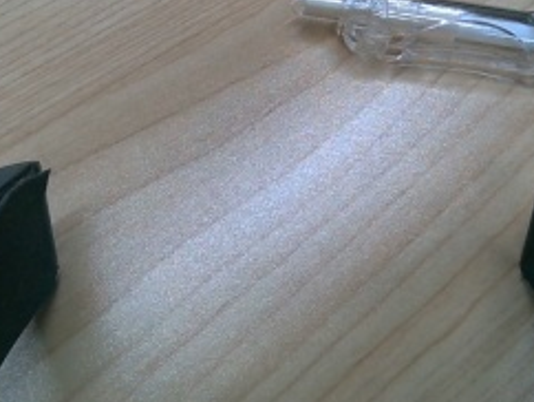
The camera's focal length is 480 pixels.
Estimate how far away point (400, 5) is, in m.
0.111
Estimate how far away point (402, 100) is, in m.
0.113
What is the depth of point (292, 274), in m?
0.097
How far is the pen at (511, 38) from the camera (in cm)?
10.9
